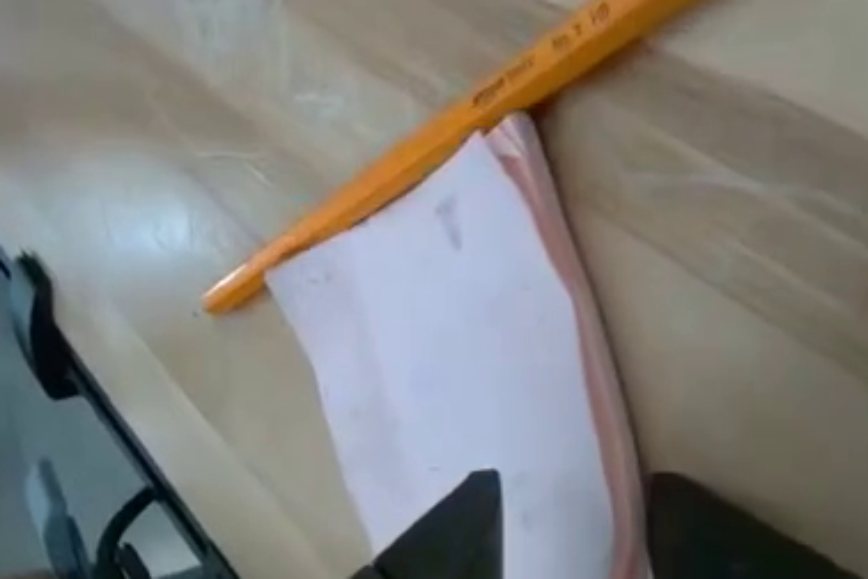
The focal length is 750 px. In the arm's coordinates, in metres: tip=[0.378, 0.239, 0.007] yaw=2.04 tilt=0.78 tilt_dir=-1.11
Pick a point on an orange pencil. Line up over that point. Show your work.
Orange pencil: pixel (602, 21)
Spot straight below the gripper: (599, 485)
Error right in the picture ≈ -0.005 m
Error up in the picture ≈ 0.064 m
Picture right, in the arm's axes = (cos(yaw), sin(yaw)) = (cos(2.04), sin(2.04)) = (-0.452, 0.892)
Picture up, in the arm's axes = (-sin(yaw), cos(yaw)) = (-0.892, -0.452)
Move = error right × picture right + error up × picture up = -0.005 × (-0.452, 0.892) + 0.064 × (-0.892, -0.452) = (-0.055, -0.033) m
Goal = tip + move = (0.378, 0.239) + (-0.055, -0.033) = (0.323, 0.206) m
Distance to move = √((-0.055)² + (-0.033)²) = 0.064 m
Lined up to begin with (within 0.02 m)? 0.064 ≥ 0.02, so no
